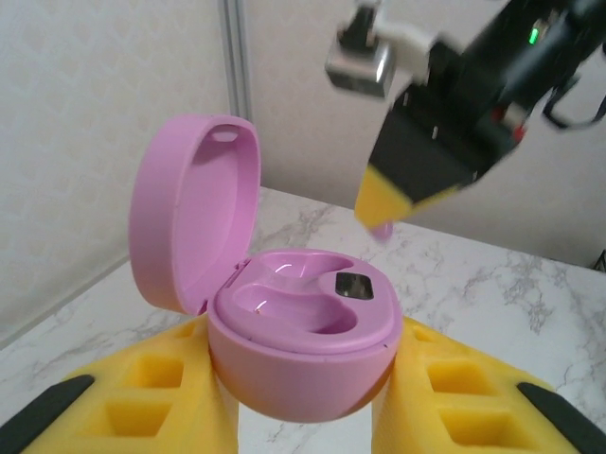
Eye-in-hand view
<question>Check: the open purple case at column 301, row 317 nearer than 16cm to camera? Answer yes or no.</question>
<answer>Yes</answer>
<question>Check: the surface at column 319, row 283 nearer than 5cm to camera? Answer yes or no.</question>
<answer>No</answer>
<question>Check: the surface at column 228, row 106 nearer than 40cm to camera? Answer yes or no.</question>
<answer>No</answer>
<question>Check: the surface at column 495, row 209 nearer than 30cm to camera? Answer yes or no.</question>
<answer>No</answer>
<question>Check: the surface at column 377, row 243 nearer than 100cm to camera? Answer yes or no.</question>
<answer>Yes</answer>
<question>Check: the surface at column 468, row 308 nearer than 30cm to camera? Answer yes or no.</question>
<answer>No</answer>
